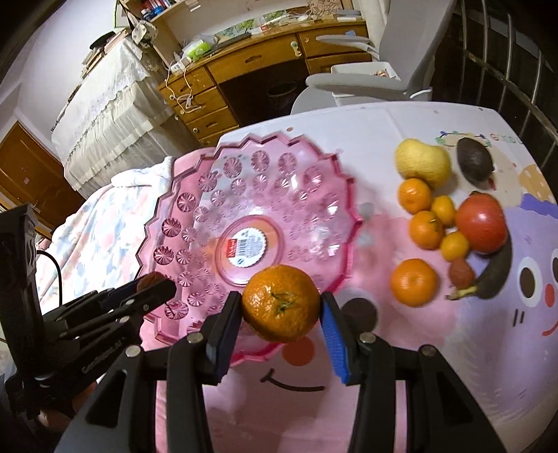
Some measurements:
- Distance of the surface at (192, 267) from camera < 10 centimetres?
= no
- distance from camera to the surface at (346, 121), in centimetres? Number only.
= 33.6
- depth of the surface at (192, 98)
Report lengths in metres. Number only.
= 1.031
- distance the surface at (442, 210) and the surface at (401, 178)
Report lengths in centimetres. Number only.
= 7.9
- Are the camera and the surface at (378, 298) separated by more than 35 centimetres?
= no
